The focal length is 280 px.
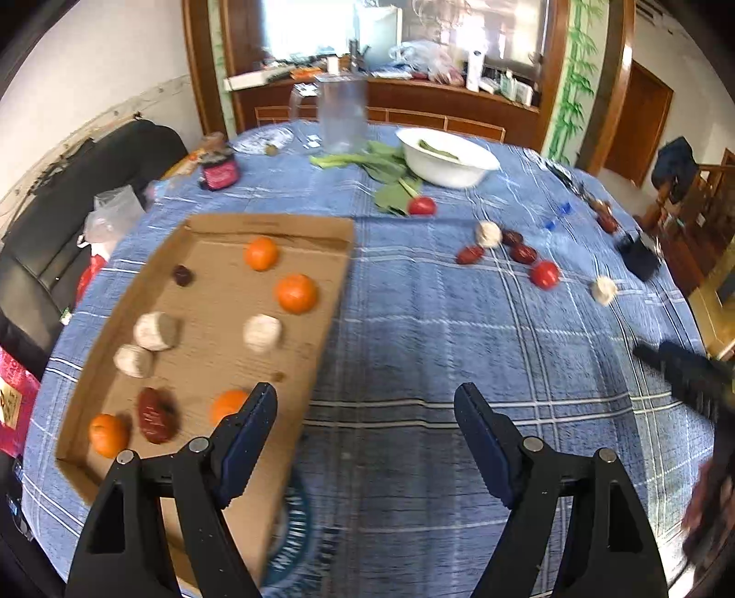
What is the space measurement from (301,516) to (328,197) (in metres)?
0.337

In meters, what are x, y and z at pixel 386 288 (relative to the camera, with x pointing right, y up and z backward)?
(0.017, 0.019, -0.247)

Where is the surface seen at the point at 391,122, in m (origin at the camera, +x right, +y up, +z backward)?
(0.085, 0.629, -0.798)

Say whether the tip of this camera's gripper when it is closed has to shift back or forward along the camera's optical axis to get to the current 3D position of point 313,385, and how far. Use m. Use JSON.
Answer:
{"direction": "forward", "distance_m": 0.061}

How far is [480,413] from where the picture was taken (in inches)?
3.33

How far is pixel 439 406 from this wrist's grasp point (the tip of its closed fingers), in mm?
82

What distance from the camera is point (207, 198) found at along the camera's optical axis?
0.349 meters

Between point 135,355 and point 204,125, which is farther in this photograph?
point 204,125

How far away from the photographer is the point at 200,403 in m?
0.176

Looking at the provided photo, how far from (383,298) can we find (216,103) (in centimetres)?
150.2

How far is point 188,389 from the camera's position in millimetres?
182

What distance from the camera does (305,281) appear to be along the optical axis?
217 millimetres

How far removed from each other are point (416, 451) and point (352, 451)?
4.1 centimetres

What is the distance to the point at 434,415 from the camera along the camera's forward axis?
0.182 metres

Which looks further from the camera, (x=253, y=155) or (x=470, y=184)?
(x=253, y=155)

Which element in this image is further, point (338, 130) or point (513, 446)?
point (338, 130)

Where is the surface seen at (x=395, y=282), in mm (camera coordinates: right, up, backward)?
(26, 25, -252)

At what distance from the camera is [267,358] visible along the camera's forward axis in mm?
203

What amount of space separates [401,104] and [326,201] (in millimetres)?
695

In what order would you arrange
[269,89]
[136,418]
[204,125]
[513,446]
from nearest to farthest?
[513,446] → [136,418] → [269,89] → [204,125]

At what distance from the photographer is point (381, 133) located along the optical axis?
490 mm

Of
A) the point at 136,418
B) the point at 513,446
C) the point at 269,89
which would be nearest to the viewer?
the point at 513,446

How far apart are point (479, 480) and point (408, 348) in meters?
0.111

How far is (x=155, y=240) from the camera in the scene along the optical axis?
0.952ft

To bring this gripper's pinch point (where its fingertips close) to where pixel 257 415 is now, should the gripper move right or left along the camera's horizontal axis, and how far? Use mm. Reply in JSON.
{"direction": "left", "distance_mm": 37}

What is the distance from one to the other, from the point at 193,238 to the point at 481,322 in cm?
32.3

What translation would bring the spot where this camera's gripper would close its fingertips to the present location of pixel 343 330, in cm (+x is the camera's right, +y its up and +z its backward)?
(-1.7, 1.8, -9.1)
